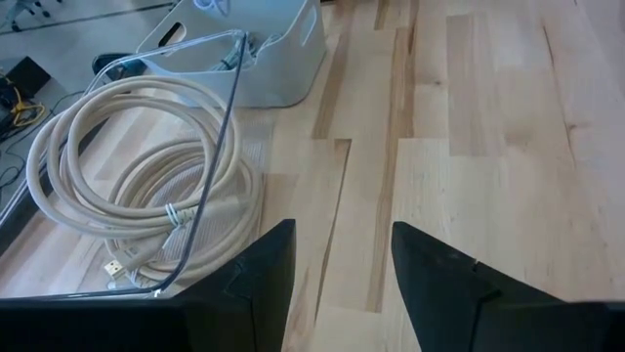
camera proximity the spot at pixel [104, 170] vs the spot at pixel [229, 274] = spot at pixel [229, 274]
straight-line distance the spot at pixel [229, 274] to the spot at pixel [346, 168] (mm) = 220
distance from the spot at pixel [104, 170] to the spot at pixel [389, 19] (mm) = 397
